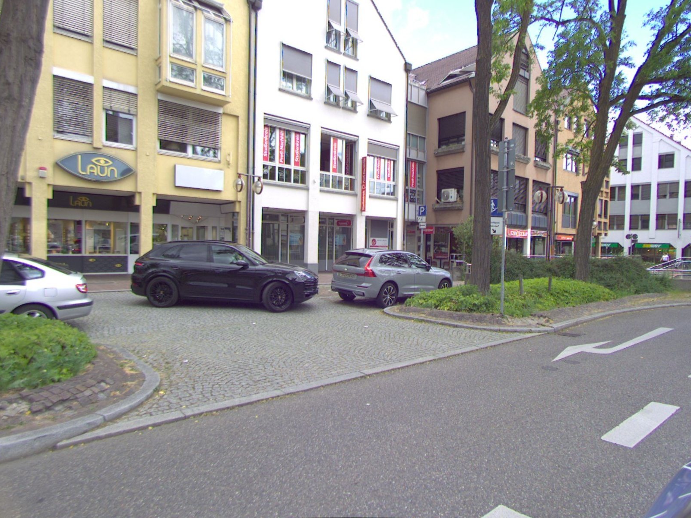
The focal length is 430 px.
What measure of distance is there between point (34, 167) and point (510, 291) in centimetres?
1493

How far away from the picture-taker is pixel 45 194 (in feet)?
46.3

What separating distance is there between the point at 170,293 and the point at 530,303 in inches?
346

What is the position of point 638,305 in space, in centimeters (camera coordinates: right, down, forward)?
(841, 128, 1215)

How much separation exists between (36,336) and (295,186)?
16.0 m

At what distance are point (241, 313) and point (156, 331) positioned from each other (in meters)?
2.33

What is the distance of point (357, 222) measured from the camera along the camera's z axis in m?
22.8

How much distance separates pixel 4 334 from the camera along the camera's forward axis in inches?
181

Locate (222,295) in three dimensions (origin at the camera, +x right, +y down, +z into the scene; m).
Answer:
(-3.11, 0.89, 10.91)

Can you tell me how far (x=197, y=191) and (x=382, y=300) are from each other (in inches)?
371

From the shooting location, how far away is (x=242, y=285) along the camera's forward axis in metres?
10.9

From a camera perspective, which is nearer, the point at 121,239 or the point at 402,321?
the point at 402,321

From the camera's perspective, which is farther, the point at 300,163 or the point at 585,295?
the point at 300,163

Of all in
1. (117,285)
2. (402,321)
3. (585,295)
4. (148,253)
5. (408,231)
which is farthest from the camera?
(408,231)

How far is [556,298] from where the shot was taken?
1151 centimetres

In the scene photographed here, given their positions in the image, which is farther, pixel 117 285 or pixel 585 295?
pixel 117 285

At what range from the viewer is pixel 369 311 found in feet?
37.0

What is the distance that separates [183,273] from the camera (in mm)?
10857

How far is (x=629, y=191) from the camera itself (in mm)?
49060

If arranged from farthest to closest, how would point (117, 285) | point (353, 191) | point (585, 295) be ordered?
point (353, 191), point (117, 285), point (585, 295)

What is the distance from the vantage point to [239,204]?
18.5m

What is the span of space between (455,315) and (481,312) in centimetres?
62

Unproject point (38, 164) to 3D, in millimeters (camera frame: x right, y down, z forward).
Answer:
(-9860, -2922, 13915)
